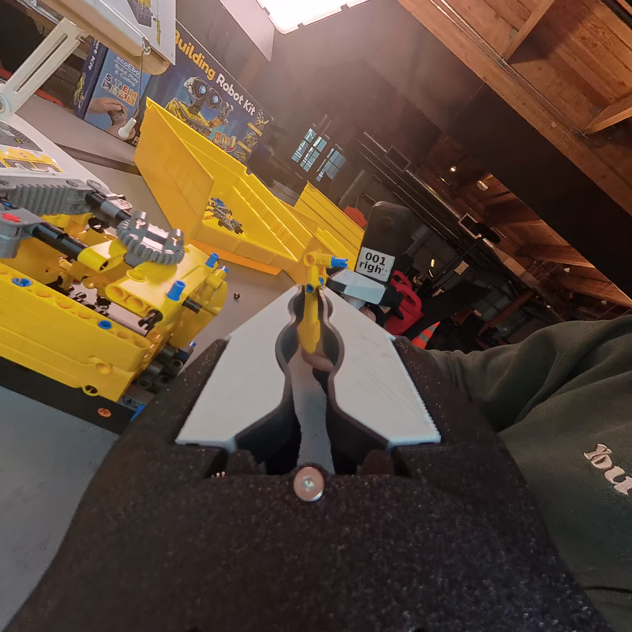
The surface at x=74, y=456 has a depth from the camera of 0.13 metres.
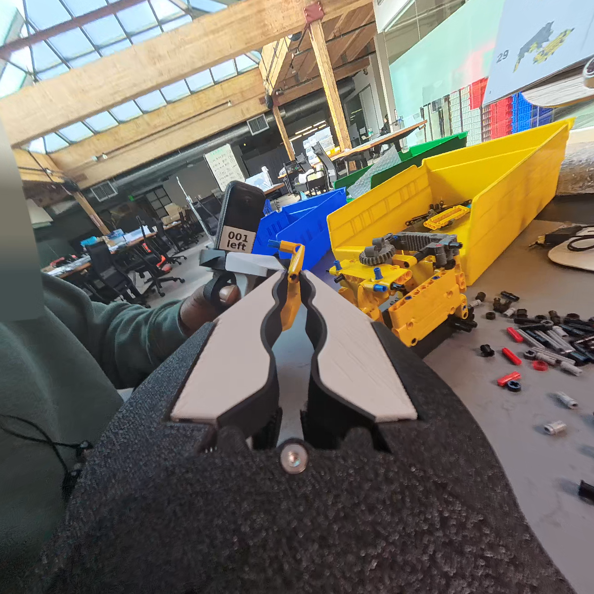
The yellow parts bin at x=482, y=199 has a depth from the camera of 0.23 metres.
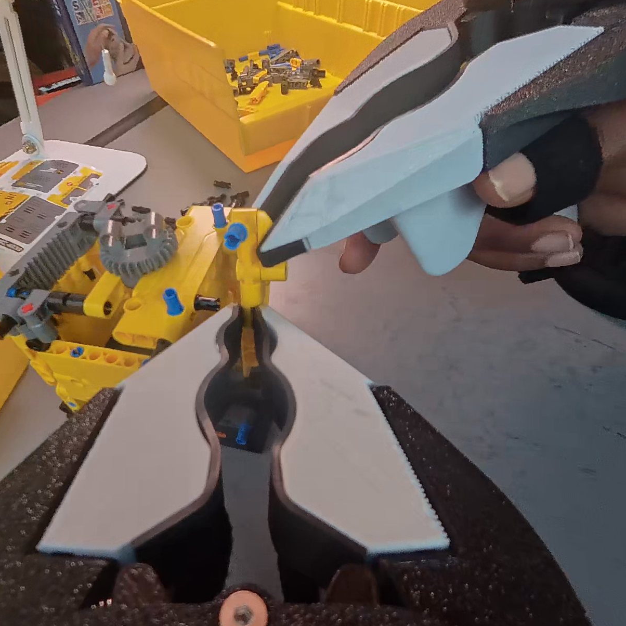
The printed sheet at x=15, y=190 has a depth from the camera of 0.36 metres.
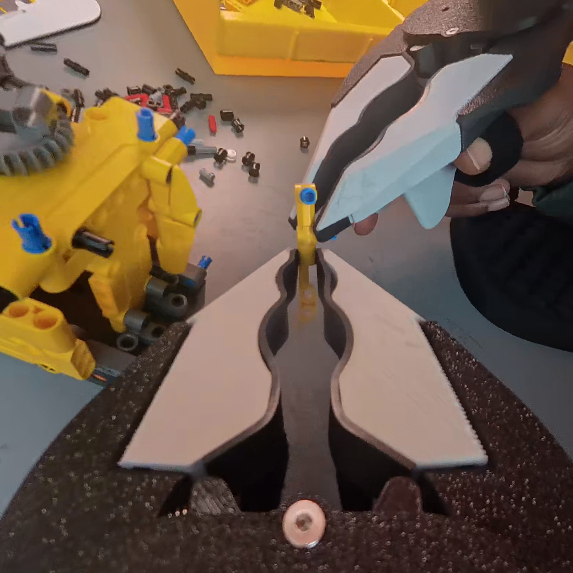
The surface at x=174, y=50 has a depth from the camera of 0.32 metres.
